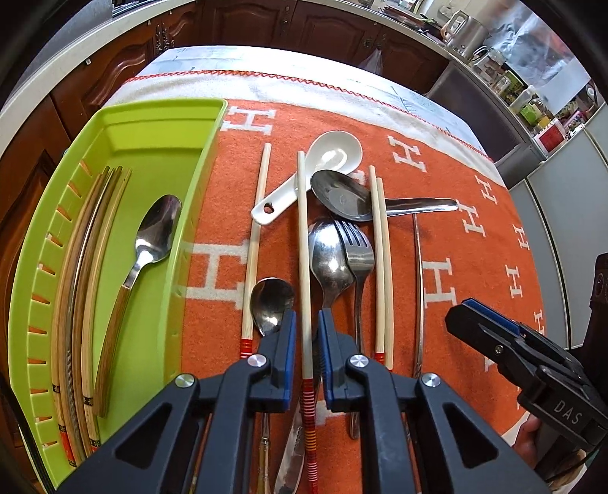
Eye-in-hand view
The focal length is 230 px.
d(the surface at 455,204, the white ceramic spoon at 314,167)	11.9 centimeters
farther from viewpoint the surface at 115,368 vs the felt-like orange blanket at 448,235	the felt-like orange blanket at 448,235
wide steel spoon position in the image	341,196
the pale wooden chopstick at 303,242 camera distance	13.7 centimeters
